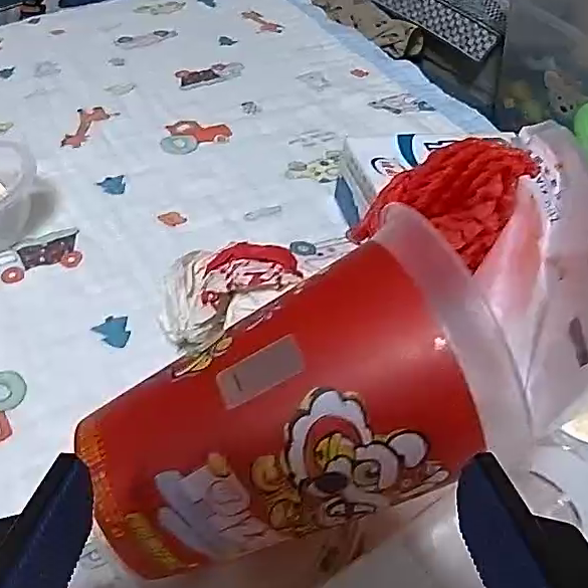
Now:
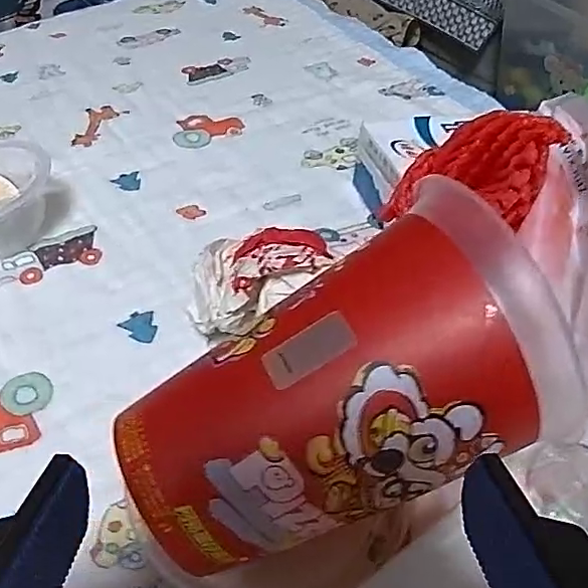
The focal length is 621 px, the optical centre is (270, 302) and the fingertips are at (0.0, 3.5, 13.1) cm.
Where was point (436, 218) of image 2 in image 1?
[394, 248]
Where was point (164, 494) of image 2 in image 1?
[117, 500]
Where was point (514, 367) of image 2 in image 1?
[459, 399]
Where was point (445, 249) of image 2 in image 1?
[400, 280]
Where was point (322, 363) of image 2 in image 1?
[272, 384]
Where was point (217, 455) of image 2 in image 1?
[168, 467]
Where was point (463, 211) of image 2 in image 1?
[421, 243]
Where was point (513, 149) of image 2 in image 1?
[480, 179]
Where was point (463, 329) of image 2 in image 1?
[410, 360]
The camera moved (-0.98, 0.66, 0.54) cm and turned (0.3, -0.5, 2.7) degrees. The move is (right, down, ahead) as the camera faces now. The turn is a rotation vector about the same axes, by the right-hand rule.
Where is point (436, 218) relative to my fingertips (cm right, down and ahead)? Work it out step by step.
Same point in image 1: (394, 248)
Lens distortion: too large to triangulate
Estimated depth ~ 15.8 cm
Right of the camera ~ 4.4 cm
Down from the camera ~ -2.2 cm
Offset = (right, down, depth) - fingertips = (4.4, -2.2, 15.8) - (0.0, 3.5, 13.1) = (4.4, -5.7, 2.7) cm
Would the fingertips close on that exact spot? no
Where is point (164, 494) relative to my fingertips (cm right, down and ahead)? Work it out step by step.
Same point in image 1: (117, 500)
Lens distortion: too large to triangulate
Estimated depth ~ 15.0 cm
Right of the camera ~ -2.7 cm
Down from the camera ~ 4.8 cm
Offset = (right, down, depth) - fingertips = (-2.7, 4.8, 15.0) - (0.0, 3.5, 13.1) = (-2.7, 1.3, 1.9) cm
Would the fingertips close on that exact spot? no
